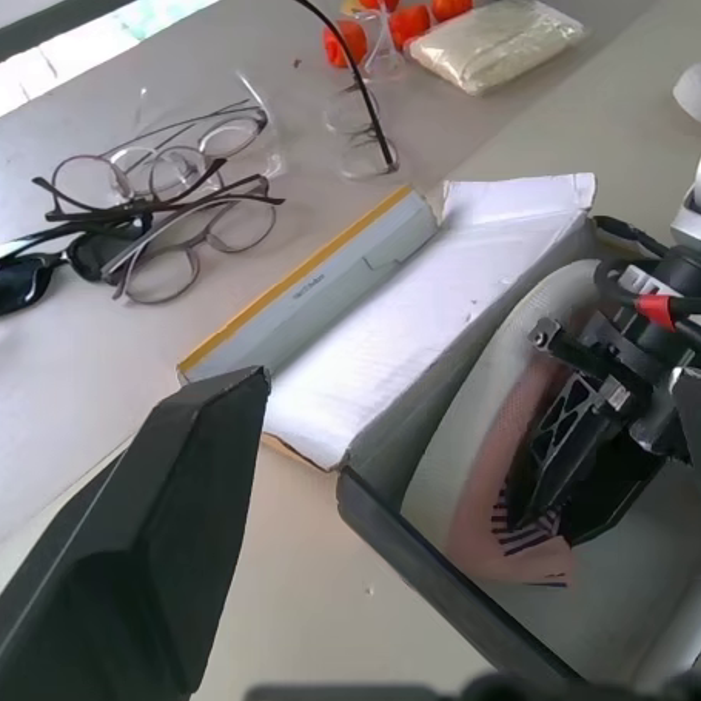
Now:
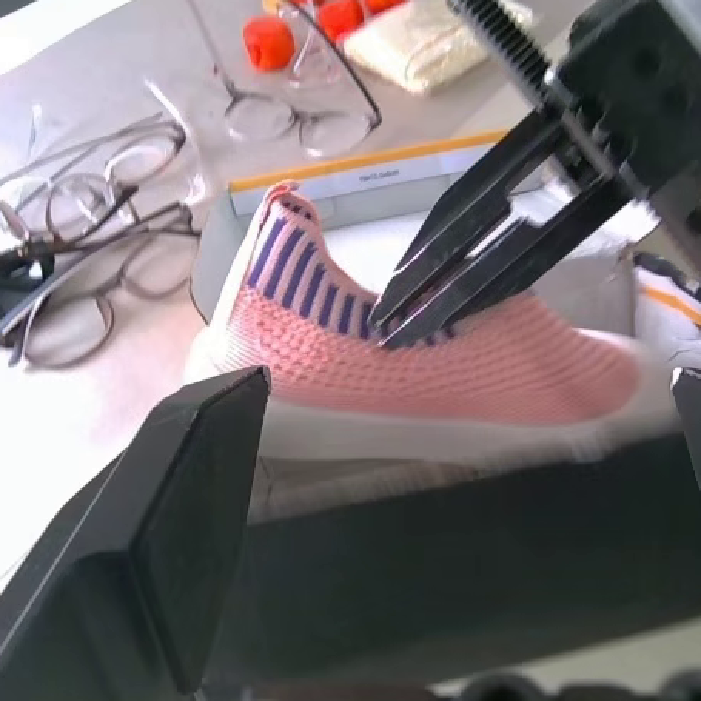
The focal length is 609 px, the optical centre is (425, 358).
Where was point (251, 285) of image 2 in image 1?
moved
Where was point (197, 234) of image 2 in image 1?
[272, 202]
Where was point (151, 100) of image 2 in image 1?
[240, 88]
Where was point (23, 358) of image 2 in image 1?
[124, 294]
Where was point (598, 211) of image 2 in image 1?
moved
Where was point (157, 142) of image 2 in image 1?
[244, 123]
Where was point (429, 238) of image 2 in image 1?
moved
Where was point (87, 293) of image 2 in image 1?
[178, 246]
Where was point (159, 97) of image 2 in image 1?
[247, 86]
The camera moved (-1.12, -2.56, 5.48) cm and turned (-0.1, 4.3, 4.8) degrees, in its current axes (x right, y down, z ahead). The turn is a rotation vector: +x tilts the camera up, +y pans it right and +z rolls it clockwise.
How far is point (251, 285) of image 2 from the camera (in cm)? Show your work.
Match in image 1: it moved, so can't triangulate
Estimated depth ≈ 17.6 cm
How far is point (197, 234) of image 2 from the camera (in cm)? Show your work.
Match in image 1: (272, 202)
Lens distortion: small
Without the rotation = (272, 202) rotated by (0.1, -4.3, -4.8) degrees = (209, 213)
Parallax in y = 213 − 234 = -21 px
Pixels from centre = 213 − 358 = -145 px
Depth = (focal length × move down − pixels from centre × move ahead) ÷ parallax = (609 × (-2.56) − (-145) × 5.48) ÷ (-21) = (-1559.04 − (-794.6)) ÷ (-21) = -764.44 ÷ (-21) = 36.4 cm
